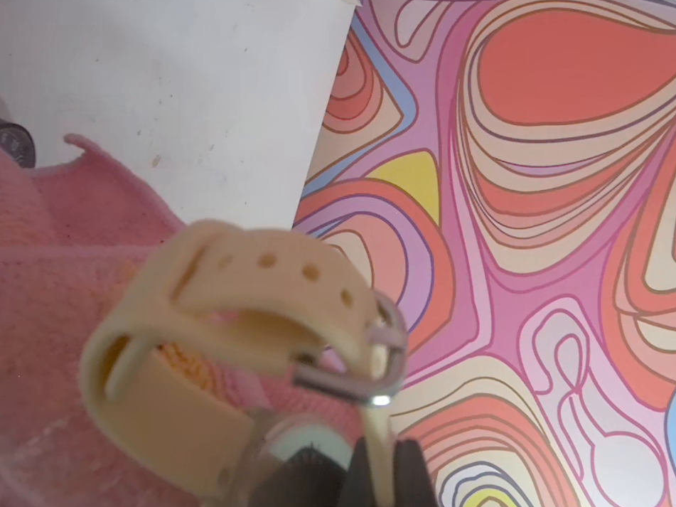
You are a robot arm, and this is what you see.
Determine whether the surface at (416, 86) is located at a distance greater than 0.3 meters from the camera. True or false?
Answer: true
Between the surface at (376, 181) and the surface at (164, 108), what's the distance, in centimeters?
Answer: about 39.3 centimeters
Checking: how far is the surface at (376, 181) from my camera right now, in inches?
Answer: about 25.6 inches
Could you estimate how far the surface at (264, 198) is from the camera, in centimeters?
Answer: about 49.6 centimeters
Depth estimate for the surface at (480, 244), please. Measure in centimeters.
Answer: about 61.8 centimeters
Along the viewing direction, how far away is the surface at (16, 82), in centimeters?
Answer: about 19.6 centimeters
